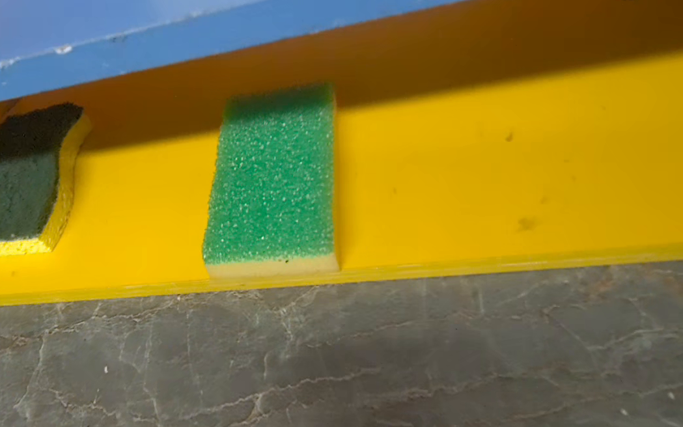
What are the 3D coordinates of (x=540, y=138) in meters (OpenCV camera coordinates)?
(0.098, -0.034, 0.262)

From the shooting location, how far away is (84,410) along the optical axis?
0.199 m

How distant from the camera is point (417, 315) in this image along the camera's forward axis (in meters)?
0.222

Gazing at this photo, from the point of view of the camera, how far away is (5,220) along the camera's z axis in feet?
0.774

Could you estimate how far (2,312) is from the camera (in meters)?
0.237

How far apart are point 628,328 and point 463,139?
11.3 cm

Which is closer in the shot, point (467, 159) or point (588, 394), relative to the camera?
point (588, 394)

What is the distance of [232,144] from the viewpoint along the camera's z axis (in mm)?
255

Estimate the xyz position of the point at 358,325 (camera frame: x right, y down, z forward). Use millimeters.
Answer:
(7, 52, 221)

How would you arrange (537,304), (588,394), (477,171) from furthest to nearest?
(477,171) > (537,304) > (588,394)

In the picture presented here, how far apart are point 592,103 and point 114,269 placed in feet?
0.895

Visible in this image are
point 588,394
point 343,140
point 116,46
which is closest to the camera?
point 116,46

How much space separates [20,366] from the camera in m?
0.215

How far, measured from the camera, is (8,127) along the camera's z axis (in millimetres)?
288

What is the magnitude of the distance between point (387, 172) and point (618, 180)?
104 mm

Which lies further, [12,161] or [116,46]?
[12,161]

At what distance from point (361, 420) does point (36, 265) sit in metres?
0.214

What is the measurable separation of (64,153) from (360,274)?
0.706 ft

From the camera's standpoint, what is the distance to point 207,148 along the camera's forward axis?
28.5 centimetres

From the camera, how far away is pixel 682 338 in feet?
0.687

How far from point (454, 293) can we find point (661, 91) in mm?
145

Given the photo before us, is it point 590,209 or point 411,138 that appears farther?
point 411,138

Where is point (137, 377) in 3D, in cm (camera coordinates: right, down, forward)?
(-10.8, 8.1, 20.9)
